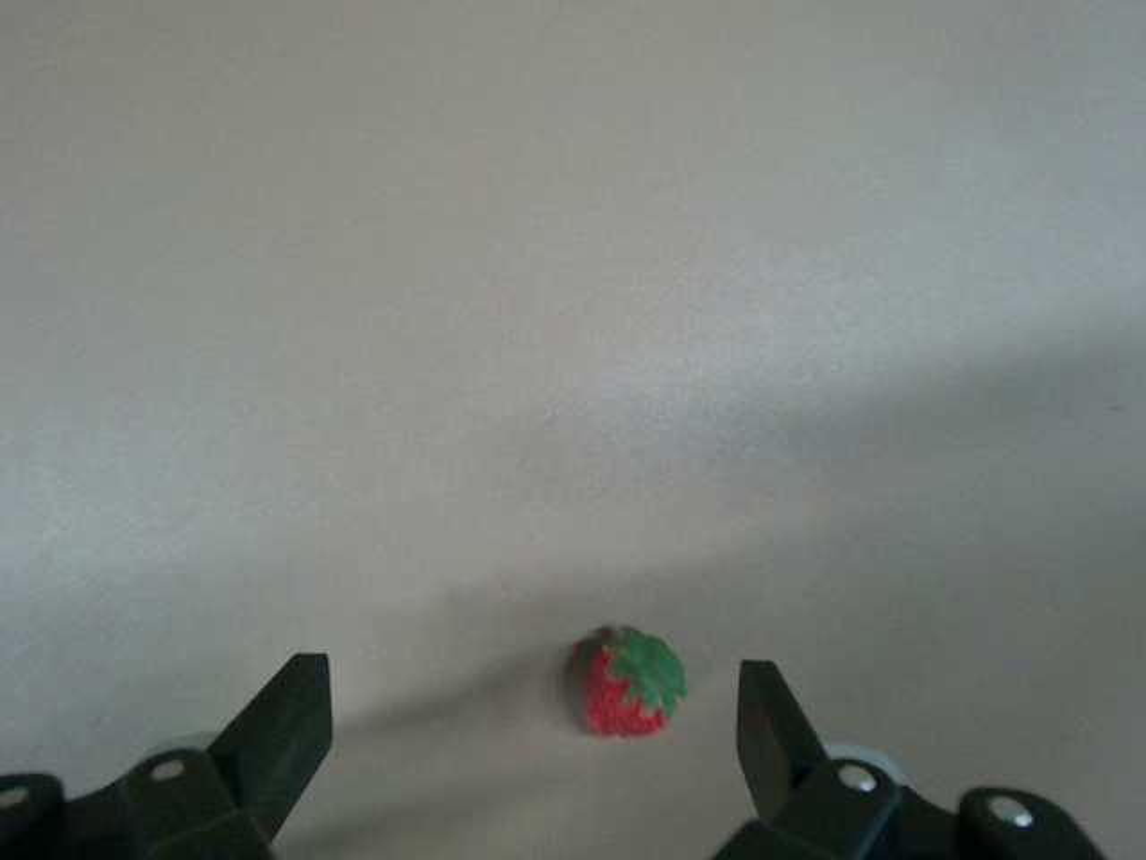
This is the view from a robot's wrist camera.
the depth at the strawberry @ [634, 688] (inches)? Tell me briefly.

Close to 8.1 inches.

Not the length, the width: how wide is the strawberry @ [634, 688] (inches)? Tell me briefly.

Maybe 1.2 inches.

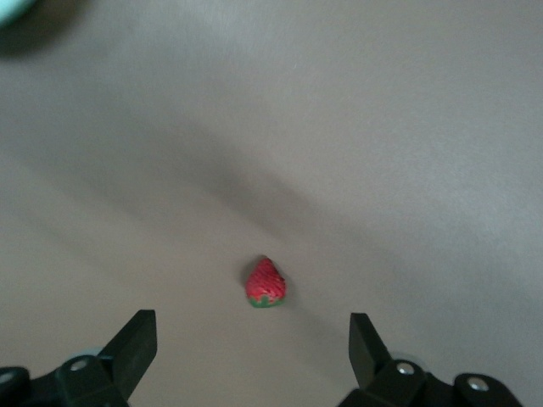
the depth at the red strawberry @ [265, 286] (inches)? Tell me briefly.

Close to 9.5 inches.

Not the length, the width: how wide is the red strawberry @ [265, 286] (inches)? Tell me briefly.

Maybe 1.1 inches.

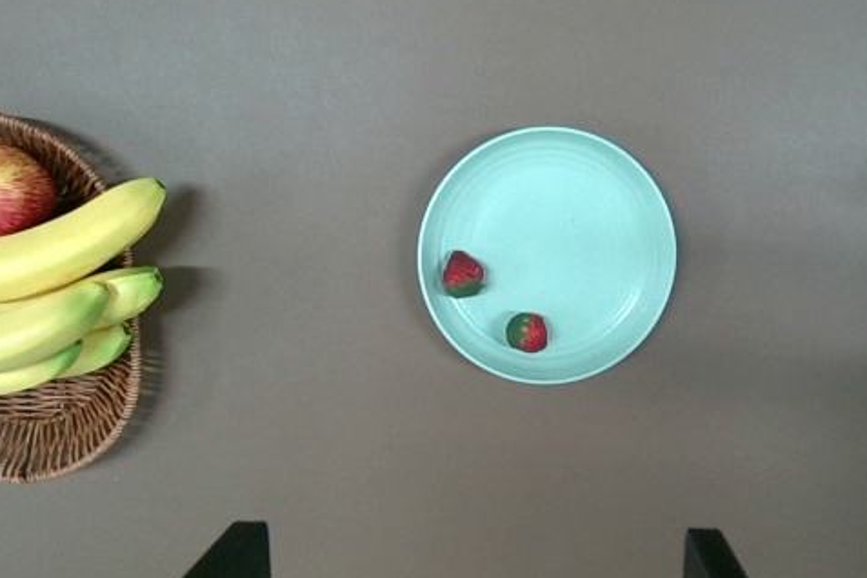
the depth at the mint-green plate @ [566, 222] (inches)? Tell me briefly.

Close to 21.9 inches.

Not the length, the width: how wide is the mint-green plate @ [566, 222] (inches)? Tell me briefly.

Maybe 7.8 inches.

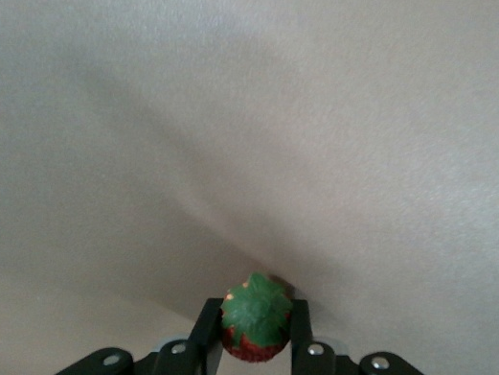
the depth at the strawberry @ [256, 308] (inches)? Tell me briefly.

Close to 5.4 inches.

